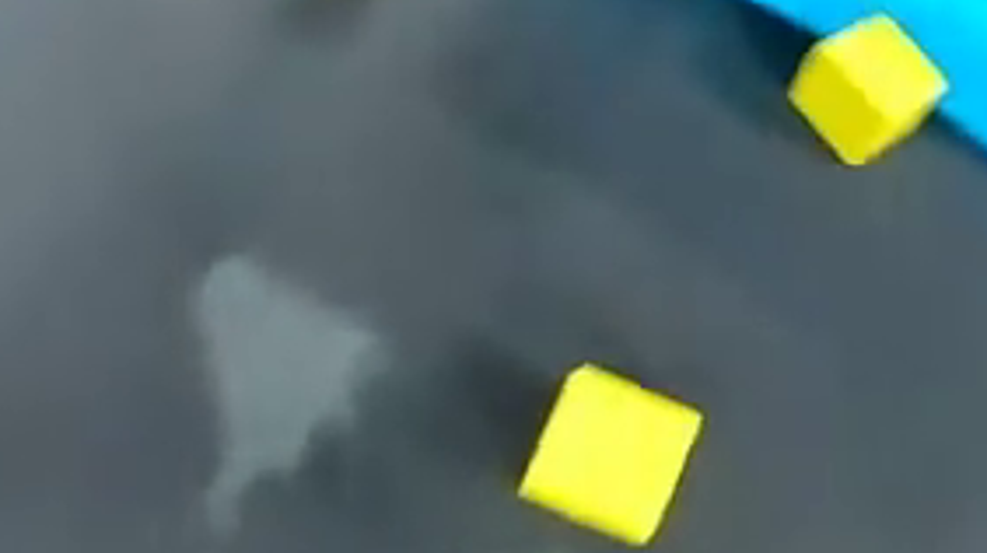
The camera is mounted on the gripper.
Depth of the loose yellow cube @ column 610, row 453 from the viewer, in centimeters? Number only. 15.9
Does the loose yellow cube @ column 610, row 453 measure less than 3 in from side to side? Yes.
